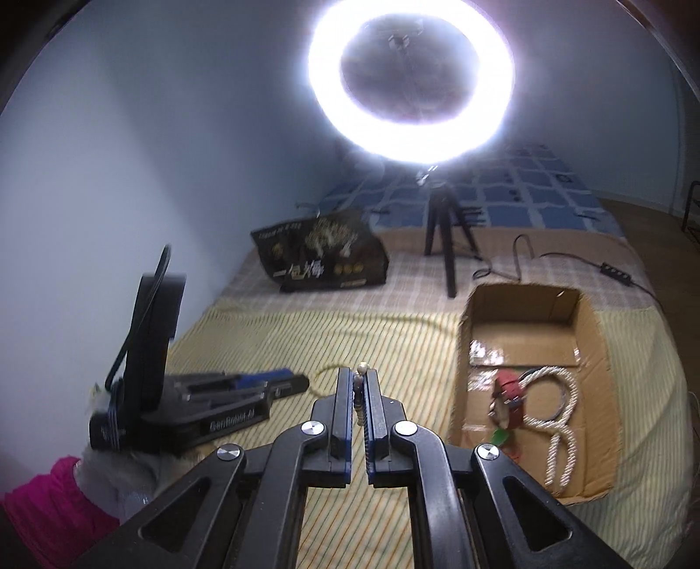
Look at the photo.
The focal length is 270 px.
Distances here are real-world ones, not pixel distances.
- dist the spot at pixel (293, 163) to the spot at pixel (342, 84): 64.1cm
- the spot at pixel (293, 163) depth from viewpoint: 84.4cm
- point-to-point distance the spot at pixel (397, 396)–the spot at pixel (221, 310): 43.9cm
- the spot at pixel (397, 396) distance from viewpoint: 31.4cm
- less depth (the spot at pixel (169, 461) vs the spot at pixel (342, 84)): the spot at pixel (169, 461)
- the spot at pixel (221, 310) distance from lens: 56.0cm
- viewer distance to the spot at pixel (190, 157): 49.8cm
